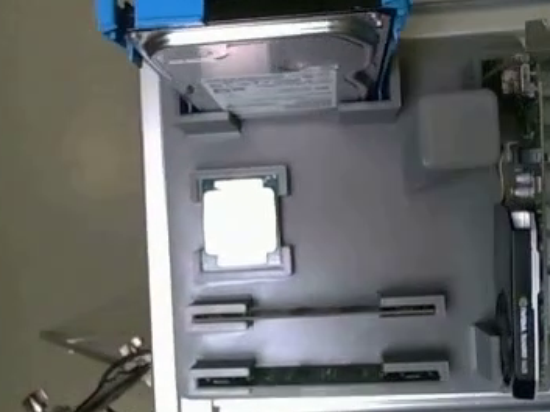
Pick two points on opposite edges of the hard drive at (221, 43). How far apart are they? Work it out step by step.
True span ≈ 10.8 cm
Edges: (127, 49), (398, 34)
Apparent span = √((398 - 127)² + (49 - 34)²) = 271 px
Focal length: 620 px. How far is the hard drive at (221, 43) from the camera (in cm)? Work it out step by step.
Depth = focal length · true span / apparent span = 620 · 10.8 / 271 = 24.7 cm
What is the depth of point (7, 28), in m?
1.334
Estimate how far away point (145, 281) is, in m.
1.261
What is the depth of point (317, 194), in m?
0.366
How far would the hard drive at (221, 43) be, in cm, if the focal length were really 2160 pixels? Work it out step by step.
Depth = focal length · true span / apparent span = 2160 · 10.8 / 271 = 86.1 cm
